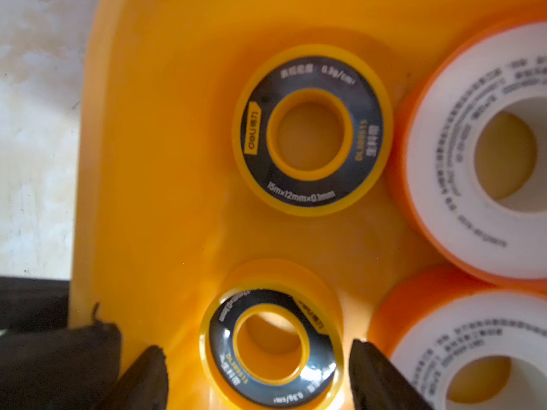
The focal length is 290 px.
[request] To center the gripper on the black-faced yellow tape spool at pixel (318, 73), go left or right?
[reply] right
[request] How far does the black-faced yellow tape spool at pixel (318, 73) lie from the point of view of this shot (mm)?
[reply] 103
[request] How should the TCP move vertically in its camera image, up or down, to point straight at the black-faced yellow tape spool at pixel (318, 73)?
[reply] up
